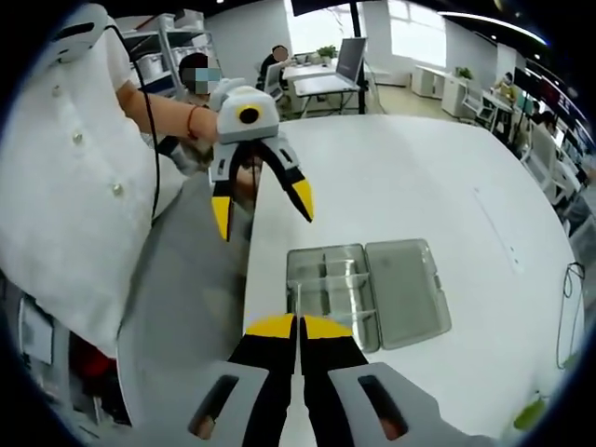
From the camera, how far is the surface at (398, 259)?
11.2 inches from the camera.
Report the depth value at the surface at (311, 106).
Depth: 102.6 inches.
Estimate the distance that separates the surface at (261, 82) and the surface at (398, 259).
About 108.4 inches, straight-line.
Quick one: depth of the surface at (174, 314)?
About 8.6 inches.
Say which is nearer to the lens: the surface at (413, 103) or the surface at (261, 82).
The closer one is the surface at (261, 82).
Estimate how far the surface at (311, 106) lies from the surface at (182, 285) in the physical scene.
Around 121.0 inches.
